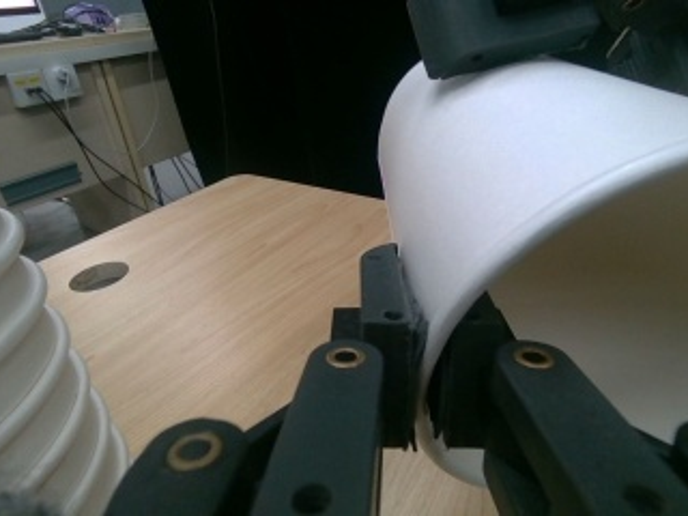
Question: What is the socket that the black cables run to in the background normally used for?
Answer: Supplying electrical power to devices.

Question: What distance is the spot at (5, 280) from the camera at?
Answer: approximately 3.8 in

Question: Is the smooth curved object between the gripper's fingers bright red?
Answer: No, it's white.

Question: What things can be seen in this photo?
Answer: Gripper fingers, a smooth white curved object, a ridged white object, a wooden table, a black backdrop, cables and a socket.

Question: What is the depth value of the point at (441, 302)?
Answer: approximately 3.1 in

